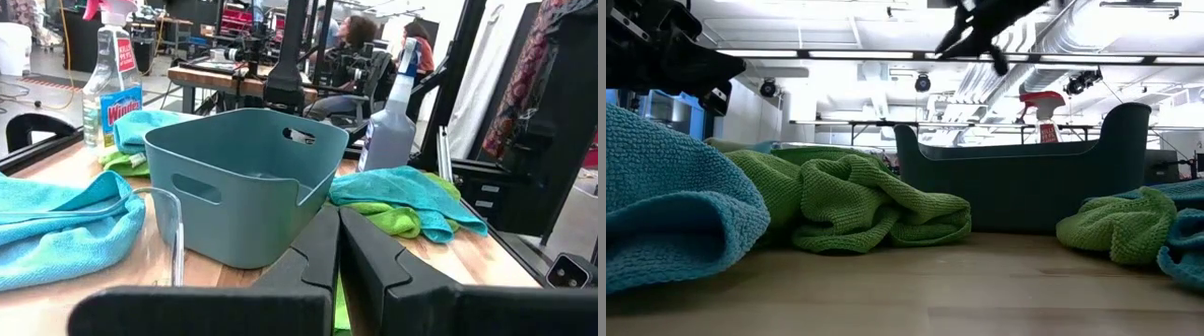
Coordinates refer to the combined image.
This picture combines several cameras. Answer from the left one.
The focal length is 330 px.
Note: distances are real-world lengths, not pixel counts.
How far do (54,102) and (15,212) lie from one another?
4.11 meters

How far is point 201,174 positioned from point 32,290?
181mm

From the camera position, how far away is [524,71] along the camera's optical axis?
248.7cm

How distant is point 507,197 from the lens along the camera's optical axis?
2.739 ft

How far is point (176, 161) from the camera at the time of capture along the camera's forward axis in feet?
1.17

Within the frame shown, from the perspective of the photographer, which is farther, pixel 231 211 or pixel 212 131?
pixel 212 131

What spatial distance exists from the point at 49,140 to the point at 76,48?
541.3 cm

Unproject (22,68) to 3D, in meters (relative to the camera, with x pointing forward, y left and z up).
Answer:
(4.397, 3.620, 1.306)

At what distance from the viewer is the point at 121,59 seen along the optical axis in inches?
21.65

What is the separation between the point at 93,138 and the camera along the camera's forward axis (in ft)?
1.86

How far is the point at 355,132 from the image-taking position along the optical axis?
2.523 ft

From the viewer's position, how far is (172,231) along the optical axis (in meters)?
0.39

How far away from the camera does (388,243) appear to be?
0.08 m

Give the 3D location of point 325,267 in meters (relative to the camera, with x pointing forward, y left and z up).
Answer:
(0.066, -0.005, -0.020)

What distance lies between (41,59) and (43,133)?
18.201 ft

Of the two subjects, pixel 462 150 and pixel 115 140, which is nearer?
pixel 115 140
